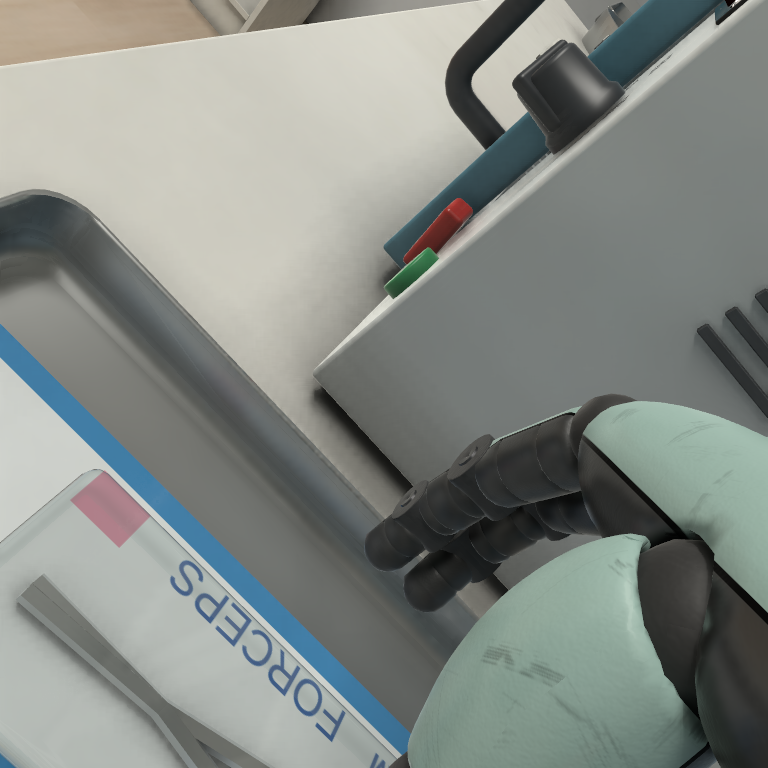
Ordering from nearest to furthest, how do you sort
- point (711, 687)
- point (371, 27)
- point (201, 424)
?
point (711, 687) < point (201, 424) < point (371, 27)

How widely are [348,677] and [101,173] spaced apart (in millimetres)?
187

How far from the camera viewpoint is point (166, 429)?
215 millimetres

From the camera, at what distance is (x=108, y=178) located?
256 millimetres

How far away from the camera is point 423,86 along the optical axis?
51.7 centimetres

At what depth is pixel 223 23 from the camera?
6.904ft

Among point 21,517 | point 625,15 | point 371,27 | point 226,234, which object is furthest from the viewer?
point 625,15

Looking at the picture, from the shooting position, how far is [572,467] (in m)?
0.12

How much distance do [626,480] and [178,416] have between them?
0.16 metres

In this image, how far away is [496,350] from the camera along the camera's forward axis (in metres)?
0.23

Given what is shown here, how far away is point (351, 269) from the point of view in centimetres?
33.2

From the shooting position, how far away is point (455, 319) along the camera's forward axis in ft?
0.75

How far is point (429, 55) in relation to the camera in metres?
0.56

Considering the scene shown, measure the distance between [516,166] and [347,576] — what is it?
0.567 feet

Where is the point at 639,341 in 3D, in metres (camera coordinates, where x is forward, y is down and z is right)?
(0.211, -0.012, 0.074)

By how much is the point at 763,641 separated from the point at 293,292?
0.821ft

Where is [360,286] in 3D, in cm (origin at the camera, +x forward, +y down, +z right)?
(33.0, -4.4, -1.1)

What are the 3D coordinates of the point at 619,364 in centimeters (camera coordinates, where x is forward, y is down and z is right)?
(21.7, -0.6, 7.0)

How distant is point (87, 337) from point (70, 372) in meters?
0.01

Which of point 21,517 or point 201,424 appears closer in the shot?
point 21,517

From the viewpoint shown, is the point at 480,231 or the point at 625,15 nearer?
the point at 480,231

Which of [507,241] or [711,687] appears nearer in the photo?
[711,687]

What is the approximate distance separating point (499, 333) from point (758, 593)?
0.545ft
